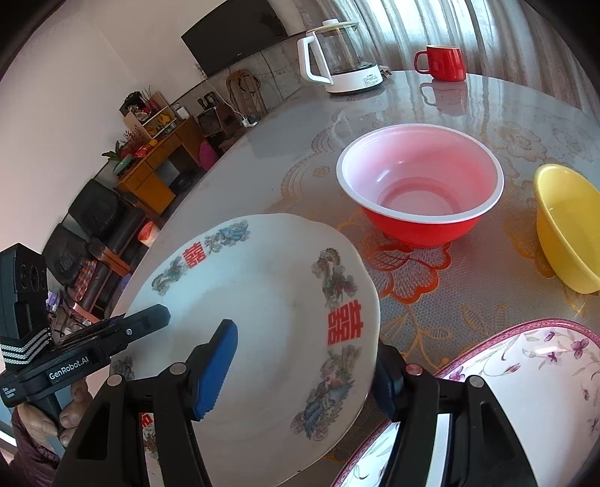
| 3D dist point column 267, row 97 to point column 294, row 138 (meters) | 1.89 |
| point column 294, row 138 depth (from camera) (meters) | 0.32 |
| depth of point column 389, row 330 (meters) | 0.13 |
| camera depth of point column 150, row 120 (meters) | 2.00 |
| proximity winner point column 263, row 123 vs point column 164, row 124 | point column 263, row 123 |
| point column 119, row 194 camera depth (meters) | 1.91 |
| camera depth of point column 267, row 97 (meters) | 1.68 |
